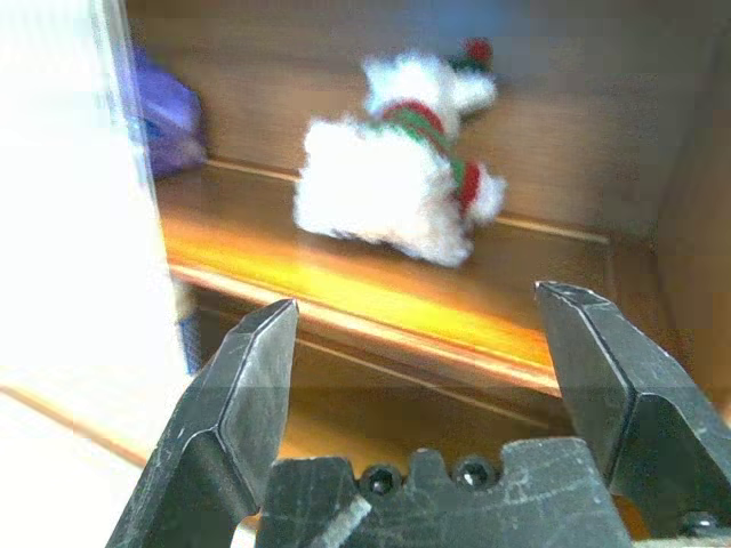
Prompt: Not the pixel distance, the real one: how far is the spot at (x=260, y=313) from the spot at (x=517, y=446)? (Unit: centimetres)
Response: About 6.3 cm, straight-line.

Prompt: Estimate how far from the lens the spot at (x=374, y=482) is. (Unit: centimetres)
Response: About 6.5 cm.

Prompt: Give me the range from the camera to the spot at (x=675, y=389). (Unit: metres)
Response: Its depth is about 0.068 m.

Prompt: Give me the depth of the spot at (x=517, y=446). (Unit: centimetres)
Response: 6.7 cm from the camera.

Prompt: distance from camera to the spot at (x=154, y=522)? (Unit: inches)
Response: 2.4 in, roughly.

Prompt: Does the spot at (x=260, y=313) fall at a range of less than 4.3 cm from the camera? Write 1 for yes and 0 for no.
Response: 0

